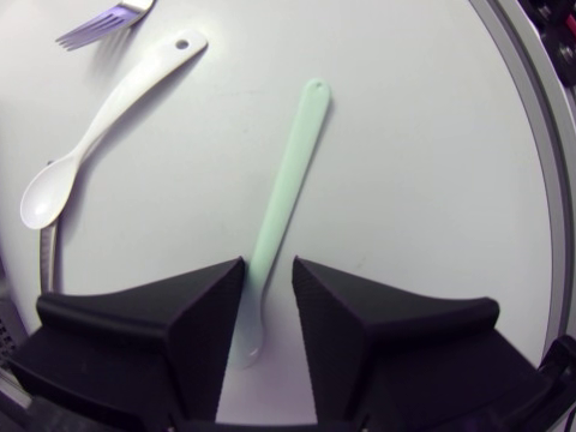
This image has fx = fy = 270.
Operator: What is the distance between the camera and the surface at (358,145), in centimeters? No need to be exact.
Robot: 11 centimeters.
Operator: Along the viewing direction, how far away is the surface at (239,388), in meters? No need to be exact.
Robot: 0.12 meters.
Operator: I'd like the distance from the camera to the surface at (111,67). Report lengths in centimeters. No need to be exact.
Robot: 10 centimeters.
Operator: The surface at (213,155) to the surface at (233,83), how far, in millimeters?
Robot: 34 millimeters.
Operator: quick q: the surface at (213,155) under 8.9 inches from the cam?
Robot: Yep.
